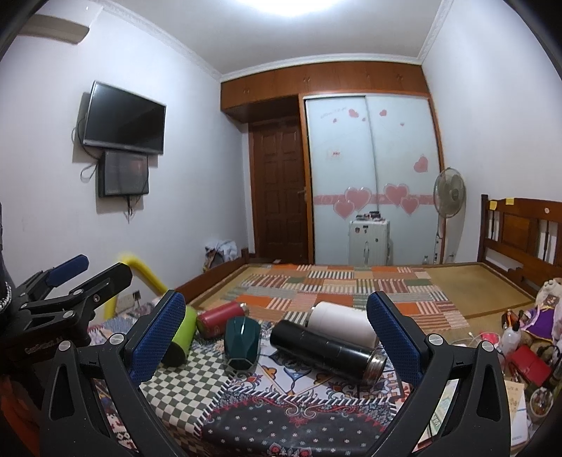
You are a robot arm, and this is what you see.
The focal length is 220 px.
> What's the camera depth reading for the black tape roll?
Not in view
> What's the depth to the dark green faceted cup?
332mm
> Where in the image can you see any cloth?
column 267, row 397
> what is distance between the surface at column 320, row 166 and the surface at column 353, row 90
981mm
